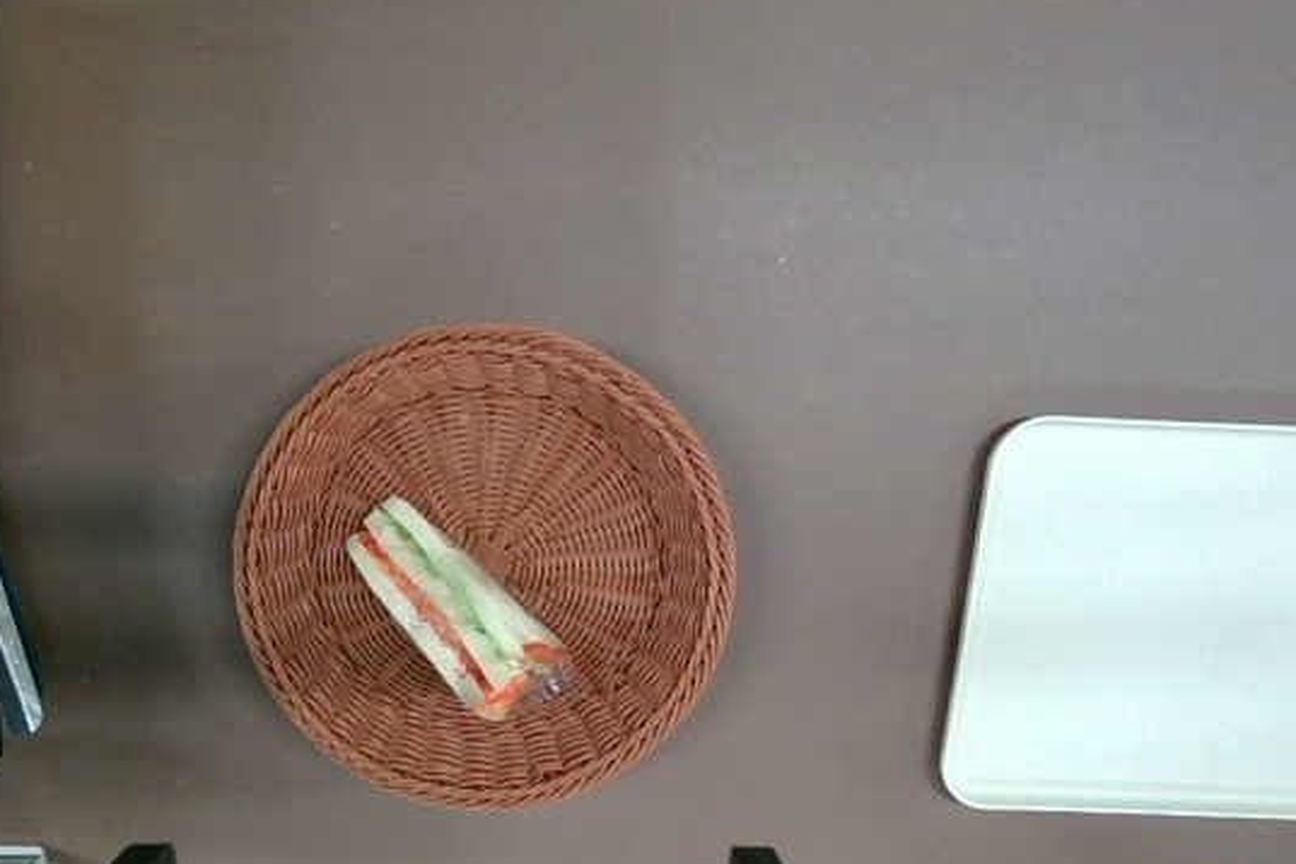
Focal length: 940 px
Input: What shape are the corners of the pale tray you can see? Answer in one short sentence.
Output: The tray's visible corners are rounded.
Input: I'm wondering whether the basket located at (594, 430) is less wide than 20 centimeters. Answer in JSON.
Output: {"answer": false}
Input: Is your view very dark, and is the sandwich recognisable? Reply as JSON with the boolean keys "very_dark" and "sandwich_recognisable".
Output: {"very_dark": false, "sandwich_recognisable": true}
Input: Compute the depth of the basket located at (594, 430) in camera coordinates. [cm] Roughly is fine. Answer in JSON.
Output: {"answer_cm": 57}
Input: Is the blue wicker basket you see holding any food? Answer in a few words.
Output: Yes, but the basket is brown.
